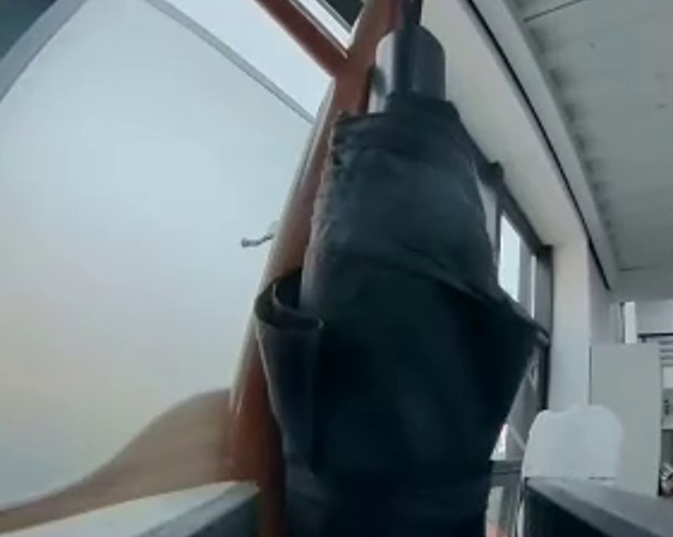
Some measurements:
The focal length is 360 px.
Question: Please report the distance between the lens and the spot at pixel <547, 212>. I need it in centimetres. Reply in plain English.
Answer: The camera is separated from the spot at pixel <547, 212> by 196.0 cm.

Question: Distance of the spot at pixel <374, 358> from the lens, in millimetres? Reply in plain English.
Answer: Seen from the camera, the spot at pixel <374, 358> lies at a depth of 97 mm.

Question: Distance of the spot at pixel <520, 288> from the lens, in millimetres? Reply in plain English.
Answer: In this image, the depth of the spot at pixel <520, 288> is roughly 2136 mm.

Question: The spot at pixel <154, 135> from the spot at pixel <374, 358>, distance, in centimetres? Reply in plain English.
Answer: The spot at pixel <154, 135> and the spot at pixel <374, 358> are 81.0 cm apart.

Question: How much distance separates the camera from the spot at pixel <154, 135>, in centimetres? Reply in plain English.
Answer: The range from the camera to the spot at pixel <154, 135> is 73.0 cm.

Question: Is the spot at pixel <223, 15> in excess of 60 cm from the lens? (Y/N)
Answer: Y

